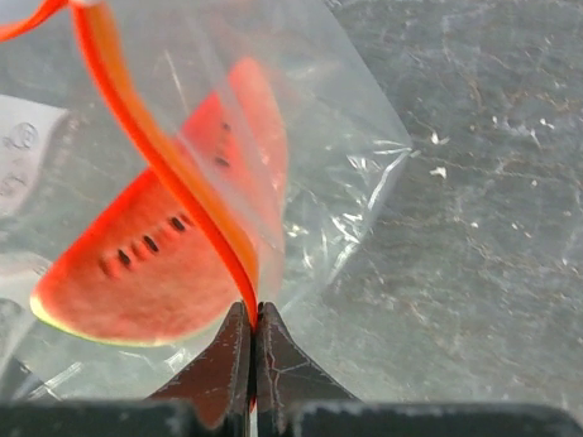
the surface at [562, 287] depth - 35.1 cm
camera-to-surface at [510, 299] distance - 35.8 cm
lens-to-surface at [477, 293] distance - 36.4 cm
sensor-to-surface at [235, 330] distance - 11.6 cm
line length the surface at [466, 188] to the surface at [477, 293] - 7.7 cm
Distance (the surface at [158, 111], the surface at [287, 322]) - 20.6 cm
